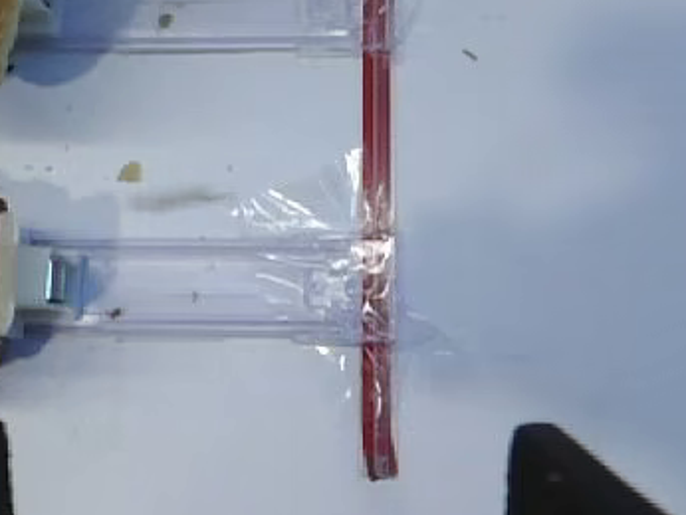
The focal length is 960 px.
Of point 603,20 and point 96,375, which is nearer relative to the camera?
point 96,375

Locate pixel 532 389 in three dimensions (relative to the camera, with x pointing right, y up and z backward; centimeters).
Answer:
(6.5, -4.6, -34.5)

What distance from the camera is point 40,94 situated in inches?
13.99

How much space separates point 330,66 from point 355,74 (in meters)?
0.01

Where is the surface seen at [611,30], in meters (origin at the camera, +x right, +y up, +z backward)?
(0.098, 0.084, -0.364)

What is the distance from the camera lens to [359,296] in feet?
1.14

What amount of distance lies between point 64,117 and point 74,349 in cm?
8.7

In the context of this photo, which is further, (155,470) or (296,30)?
(296,30)

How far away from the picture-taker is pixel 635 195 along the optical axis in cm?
35.6

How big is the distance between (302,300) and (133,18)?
0.12 m

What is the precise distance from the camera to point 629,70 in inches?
14.26

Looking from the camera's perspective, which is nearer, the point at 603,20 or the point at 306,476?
the point at 306,476

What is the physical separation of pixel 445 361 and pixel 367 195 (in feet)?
0.21

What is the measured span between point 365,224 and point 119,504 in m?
0.13

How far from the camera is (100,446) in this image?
1.107 ft

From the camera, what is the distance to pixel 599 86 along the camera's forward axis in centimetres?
36.1

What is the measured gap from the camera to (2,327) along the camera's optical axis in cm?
28.7

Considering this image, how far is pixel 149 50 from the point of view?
14.13 inches

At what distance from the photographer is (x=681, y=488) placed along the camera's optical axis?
0.34 meters

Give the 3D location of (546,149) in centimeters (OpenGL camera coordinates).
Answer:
(7.3, 3.9, -35.7)

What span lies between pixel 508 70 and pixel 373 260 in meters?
0.09
